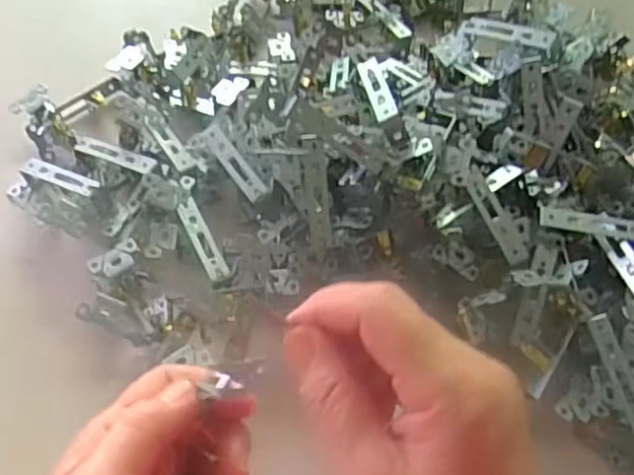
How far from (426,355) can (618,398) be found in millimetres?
212

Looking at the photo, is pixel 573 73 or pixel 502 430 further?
pixel 573 73

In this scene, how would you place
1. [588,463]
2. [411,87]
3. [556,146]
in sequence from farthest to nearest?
[411,87]
[556,146]
[588,463]

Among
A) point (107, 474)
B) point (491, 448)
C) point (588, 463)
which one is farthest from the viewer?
point (588, 463)

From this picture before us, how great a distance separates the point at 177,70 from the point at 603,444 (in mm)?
388

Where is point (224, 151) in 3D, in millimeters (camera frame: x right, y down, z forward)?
(-63, -59, 431)

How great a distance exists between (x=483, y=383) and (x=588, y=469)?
21.5 centimetres

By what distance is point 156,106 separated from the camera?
0.479 metres

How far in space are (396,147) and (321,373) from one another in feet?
0.642

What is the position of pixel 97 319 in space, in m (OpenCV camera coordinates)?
(-0.137, 0.051, 0.392)

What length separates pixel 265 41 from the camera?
0.535 meters

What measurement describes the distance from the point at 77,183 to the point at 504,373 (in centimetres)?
31.1

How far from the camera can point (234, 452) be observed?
0.297 meters

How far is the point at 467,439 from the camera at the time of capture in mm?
220

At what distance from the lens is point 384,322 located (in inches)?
9.31

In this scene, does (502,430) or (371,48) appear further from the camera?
(371,48)

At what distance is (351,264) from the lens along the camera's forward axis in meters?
0.411

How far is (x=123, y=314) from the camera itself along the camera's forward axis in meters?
0.402

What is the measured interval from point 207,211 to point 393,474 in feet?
0.931

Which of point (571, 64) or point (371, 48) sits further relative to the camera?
point (371, 48)

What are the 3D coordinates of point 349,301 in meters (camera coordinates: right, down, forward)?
(0.012, 0.024, 0.244)

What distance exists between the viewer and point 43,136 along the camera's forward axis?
469mm

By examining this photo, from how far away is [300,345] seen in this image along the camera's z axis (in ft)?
0.844
